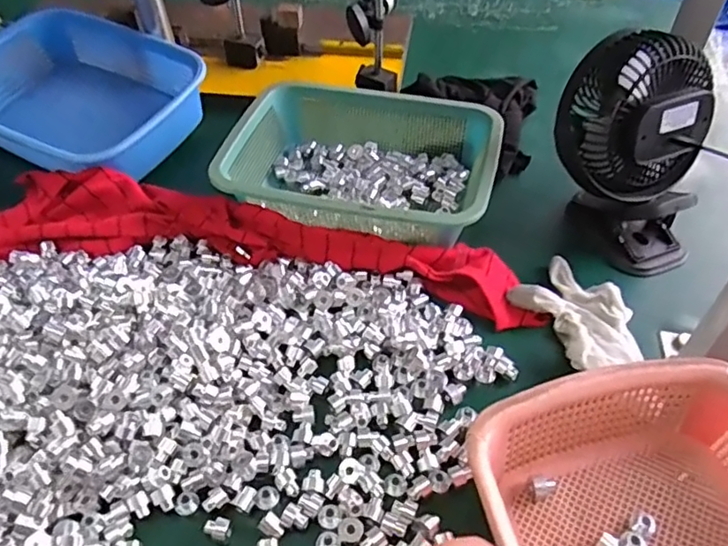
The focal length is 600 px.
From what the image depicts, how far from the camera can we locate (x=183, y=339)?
1.604 ft

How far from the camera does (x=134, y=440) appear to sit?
44.3 cm

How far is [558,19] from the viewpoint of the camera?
93.3cm

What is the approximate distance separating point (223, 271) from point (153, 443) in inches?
7.13

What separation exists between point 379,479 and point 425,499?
0.118 ft

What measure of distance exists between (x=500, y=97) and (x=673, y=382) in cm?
42.7

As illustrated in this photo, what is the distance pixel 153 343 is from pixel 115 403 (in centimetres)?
5.5

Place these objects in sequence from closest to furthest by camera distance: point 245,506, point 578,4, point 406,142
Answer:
point 245,506
point 406,142
point 578,4

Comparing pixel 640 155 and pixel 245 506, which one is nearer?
pixel 245 506

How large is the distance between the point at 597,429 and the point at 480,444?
11.4cm

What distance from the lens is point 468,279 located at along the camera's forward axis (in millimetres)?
556

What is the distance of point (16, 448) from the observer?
1.414ft

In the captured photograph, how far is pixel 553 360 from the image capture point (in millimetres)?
516

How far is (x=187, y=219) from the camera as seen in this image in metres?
0.601

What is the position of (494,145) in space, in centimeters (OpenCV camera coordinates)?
(13.1, -12.8, 60.5)

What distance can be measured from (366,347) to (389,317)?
34 millimetres

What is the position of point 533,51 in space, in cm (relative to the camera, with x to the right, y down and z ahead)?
(24.9, -32.6, 88.6)

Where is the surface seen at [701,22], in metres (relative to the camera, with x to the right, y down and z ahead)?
(0.328, -0.244, 0.586)

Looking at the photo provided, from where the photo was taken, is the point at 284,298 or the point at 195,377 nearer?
the point at 195,377

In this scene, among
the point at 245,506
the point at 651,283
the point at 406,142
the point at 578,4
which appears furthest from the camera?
the point at 578,4

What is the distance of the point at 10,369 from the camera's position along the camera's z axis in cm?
45.9

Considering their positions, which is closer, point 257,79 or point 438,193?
point 438,193

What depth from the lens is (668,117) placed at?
1.710 ft
